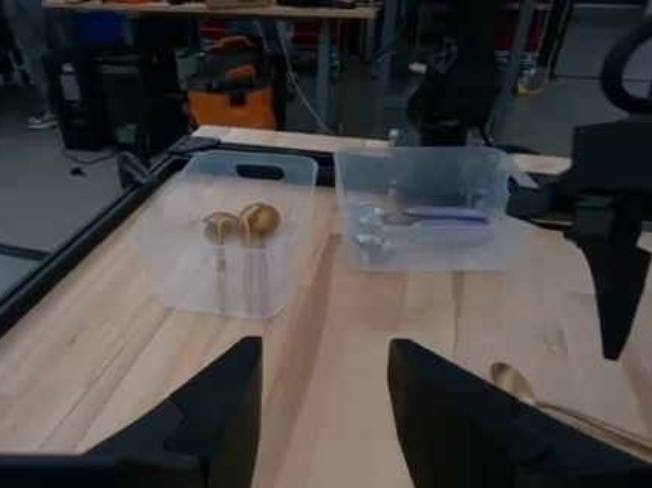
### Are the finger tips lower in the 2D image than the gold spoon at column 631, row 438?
No.

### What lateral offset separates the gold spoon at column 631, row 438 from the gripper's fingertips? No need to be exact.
Best guess: 23cm right.

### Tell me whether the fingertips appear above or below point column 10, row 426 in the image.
The fingertips appear above point column 10, row 426 in the image.

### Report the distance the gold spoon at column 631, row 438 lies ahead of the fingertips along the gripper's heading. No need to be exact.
19cm in the pointing direction.

